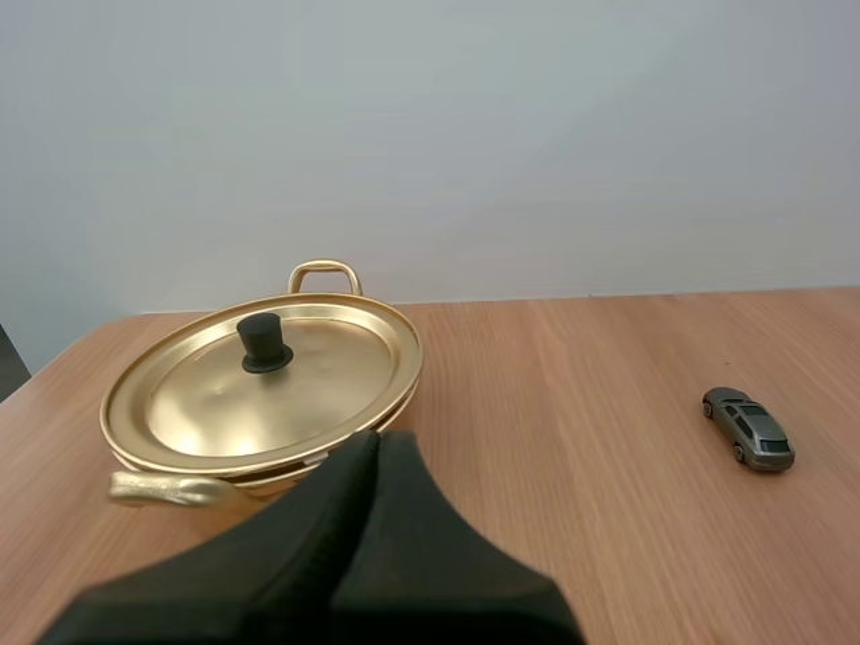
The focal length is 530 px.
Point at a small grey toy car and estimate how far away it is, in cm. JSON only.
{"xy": [751, 427], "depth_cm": 29.8}
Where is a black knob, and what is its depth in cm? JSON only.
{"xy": [266, 344], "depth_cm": 27.2}
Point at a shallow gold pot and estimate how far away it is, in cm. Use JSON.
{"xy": [262, 390], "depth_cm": 26.3}
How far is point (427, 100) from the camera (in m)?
0.413
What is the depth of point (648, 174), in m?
0.439
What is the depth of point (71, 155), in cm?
43.8
